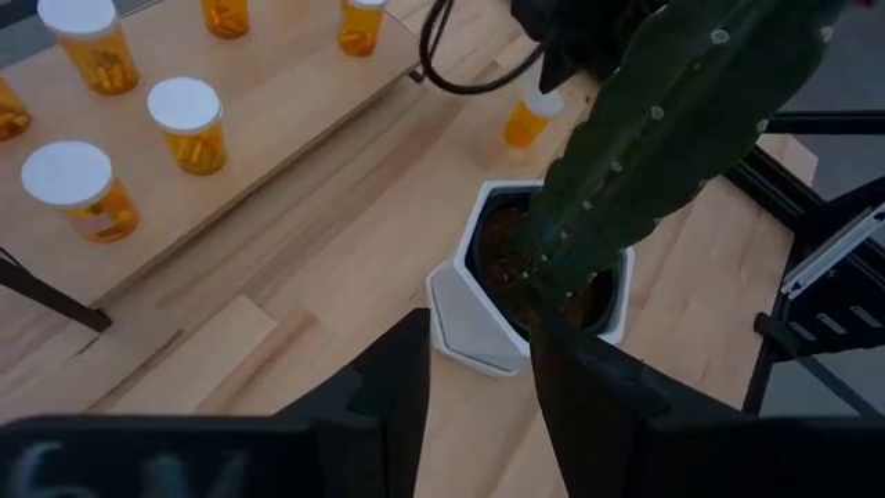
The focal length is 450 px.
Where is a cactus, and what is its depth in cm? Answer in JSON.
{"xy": [723, 56], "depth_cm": 15.3}
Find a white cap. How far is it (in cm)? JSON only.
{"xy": [65, 170], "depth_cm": 27.0}
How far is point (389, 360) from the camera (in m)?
0.075
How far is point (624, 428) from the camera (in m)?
0.064
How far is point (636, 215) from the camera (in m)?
0.221
